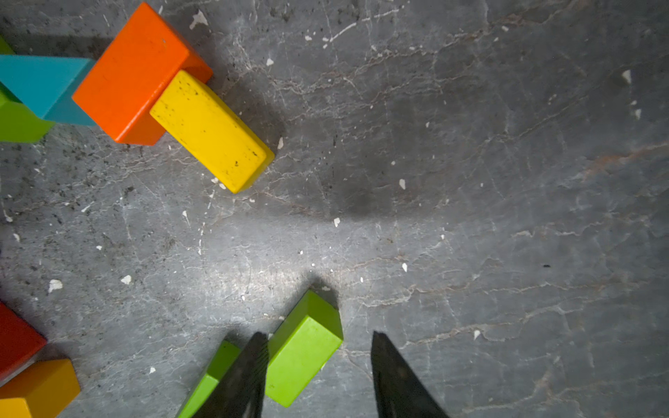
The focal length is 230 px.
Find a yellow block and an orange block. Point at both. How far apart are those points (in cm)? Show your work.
Yellow block: at (193, 115), depth ≈ 12.2 cm
Orange block: at (124, 84), depth ≈ 11.7 cm
Gap in the image plane ≈ 3.5 cm
Depth gap = 12.2 - 11.7 = 0.5 cm
Straight-line distance = √(gap in the image plane² + depth gap²) = √(3.5² + 0.5²) = 3.5 cm
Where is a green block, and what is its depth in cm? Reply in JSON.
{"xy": [307, 338], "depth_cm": 14.7}
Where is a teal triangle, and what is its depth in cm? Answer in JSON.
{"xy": [47, 96], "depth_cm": 11.8}
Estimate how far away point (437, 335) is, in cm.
18.2
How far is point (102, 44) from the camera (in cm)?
14.0
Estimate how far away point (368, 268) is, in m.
0.17
